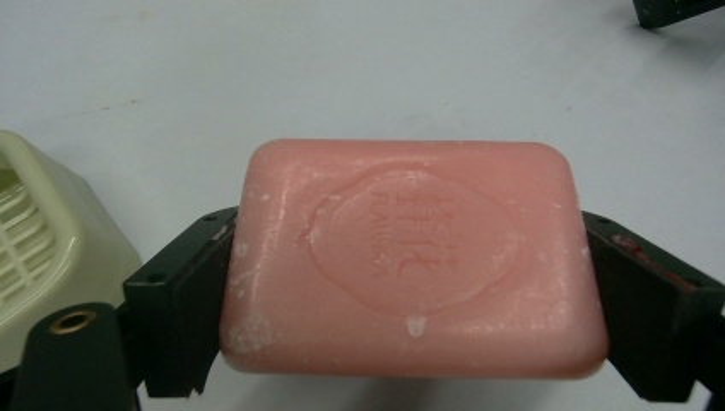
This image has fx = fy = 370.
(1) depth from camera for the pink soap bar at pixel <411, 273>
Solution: 7.1cm
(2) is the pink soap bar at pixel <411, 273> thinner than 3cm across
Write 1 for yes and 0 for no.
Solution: 0
